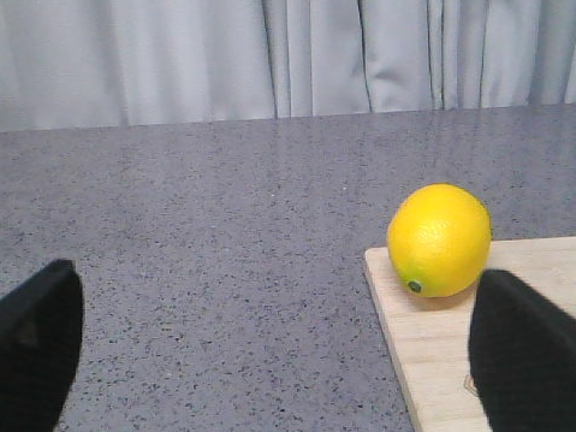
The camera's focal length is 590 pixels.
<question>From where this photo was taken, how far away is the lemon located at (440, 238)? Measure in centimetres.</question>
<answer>38.0 centimetres</answer>
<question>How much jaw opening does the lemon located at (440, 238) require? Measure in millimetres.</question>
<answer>68 millimetres</answer>
